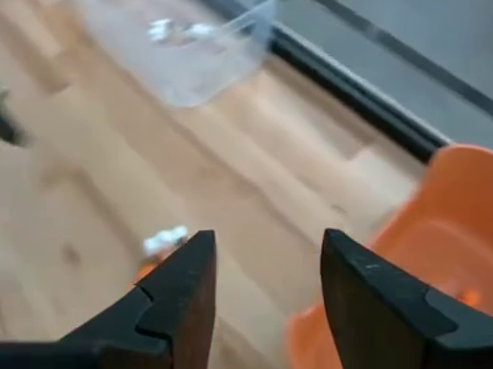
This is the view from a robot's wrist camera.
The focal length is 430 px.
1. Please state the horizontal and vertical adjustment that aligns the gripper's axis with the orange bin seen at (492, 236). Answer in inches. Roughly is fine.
7 in right and 4 in down
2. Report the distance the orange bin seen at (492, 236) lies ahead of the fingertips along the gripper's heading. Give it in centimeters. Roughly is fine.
about 19 cm
